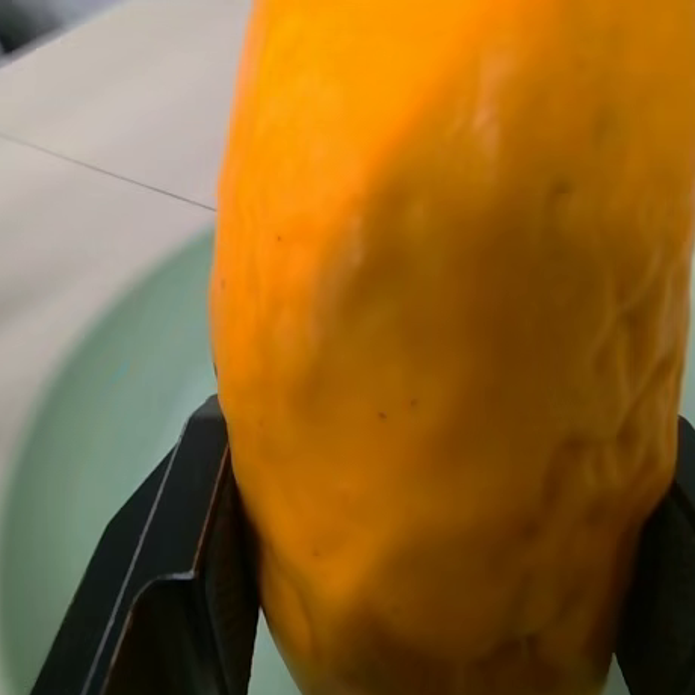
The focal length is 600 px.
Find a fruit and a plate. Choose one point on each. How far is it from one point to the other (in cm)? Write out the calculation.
Fruit: at (455, 364), depth ≈ 5.2 cm
Plate: at (71, 500), depth ≈ 14.4 cm
Difference across the image ≈ 7.9 cm
Depth difference = 14.4 − 5.2 = 9.2 cm
Straight-line distance = √(difference across the image² + depth difference²) = √(7.9² + 9.2²) = 12.1 cm
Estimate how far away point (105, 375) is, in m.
0.173
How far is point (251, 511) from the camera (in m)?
0.065
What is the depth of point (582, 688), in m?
0.064
